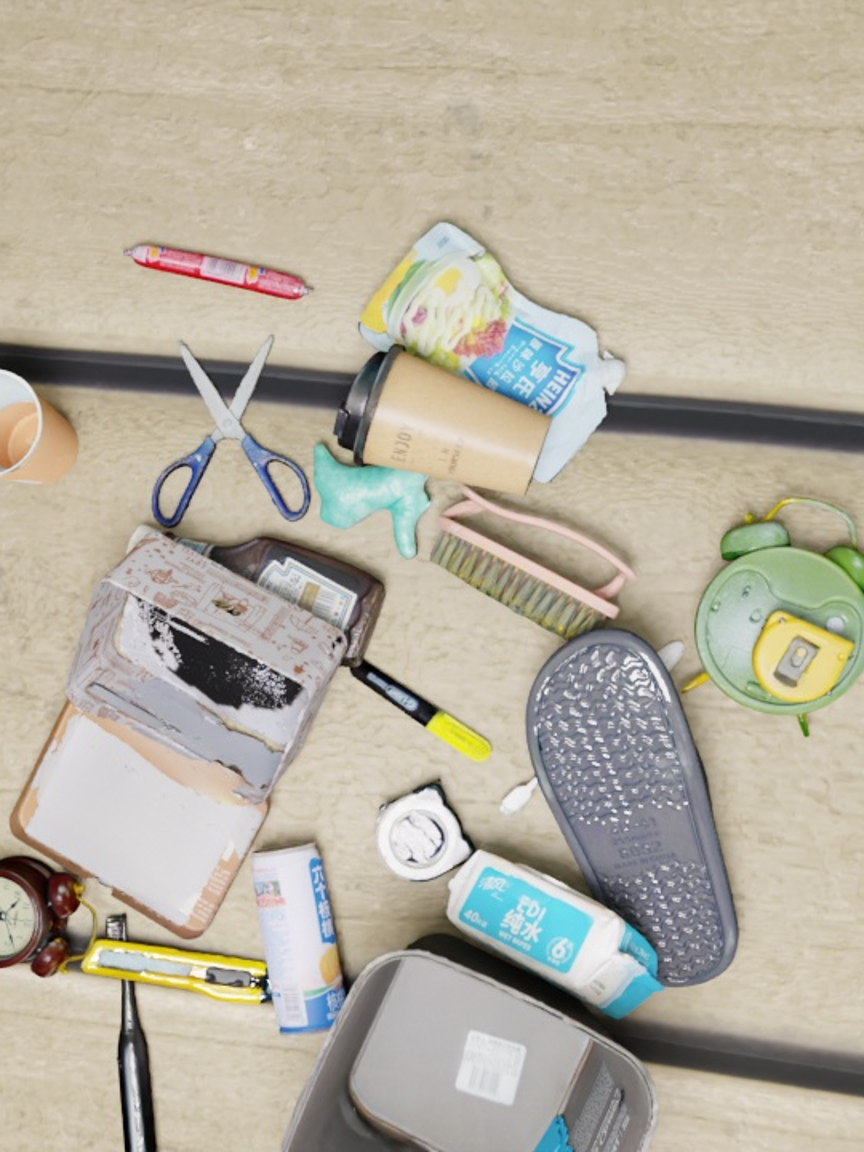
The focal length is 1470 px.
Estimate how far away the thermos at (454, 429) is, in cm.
105.6
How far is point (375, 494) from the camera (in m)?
1.088
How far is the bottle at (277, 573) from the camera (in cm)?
110.9
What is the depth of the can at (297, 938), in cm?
108.2
